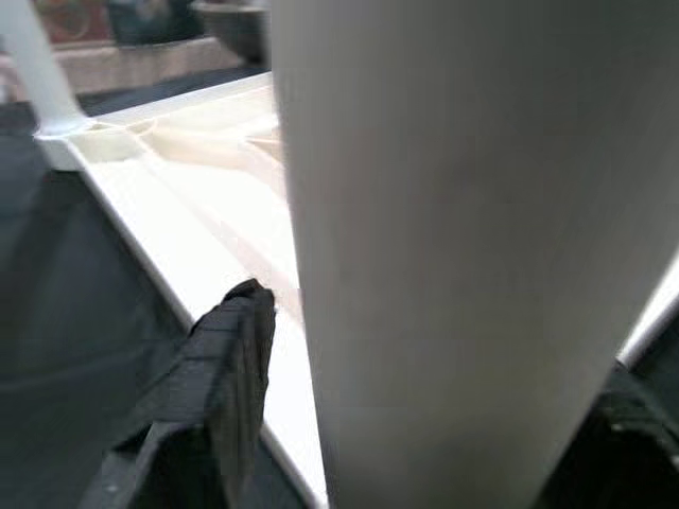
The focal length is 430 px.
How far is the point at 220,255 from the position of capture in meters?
0.235

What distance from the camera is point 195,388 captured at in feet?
0.202

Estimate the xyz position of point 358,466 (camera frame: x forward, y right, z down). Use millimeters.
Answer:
(65, 3, 33)

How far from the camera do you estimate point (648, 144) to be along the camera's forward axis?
37mm

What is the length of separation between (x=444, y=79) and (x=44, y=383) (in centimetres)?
22.6

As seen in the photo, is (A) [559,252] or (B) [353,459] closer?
(A) [559,252]

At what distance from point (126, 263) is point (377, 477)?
238 millimetres

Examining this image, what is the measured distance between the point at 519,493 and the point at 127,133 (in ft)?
1.272

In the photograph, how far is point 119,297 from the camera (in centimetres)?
23.4

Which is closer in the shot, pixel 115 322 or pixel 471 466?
pixel 471 466

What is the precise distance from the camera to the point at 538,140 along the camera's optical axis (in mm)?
36

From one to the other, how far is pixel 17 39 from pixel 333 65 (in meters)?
0.420

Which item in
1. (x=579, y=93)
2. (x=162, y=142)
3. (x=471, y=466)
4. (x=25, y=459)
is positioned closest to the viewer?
(x=579, y=93)

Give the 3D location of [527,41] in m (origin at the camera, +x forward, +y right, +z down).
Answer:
(0.032, 0.014, -0.015)

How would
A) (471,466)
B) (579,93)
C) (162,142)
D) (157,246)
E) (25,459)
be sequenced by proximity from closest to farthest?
(579,93) → (471,466) → (25,459) → (157,246) → (162,142)

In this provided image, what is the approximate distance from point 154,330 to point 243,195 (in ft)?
0.344

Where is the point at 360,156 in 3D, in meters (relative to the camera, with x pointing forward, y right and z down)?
(0.042, 0.002, -0.009)

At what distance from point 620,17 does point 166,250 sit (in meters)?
0.242

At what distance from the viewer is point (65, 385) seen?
0.192m

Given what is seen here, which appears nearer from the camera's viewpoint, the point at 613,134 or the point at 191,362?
the point at 613,134

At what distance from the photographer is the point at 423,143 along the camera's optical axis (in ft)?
0.128

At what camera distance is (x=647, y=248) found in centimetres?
4.3

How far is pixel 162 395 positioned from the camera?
6.2 cm
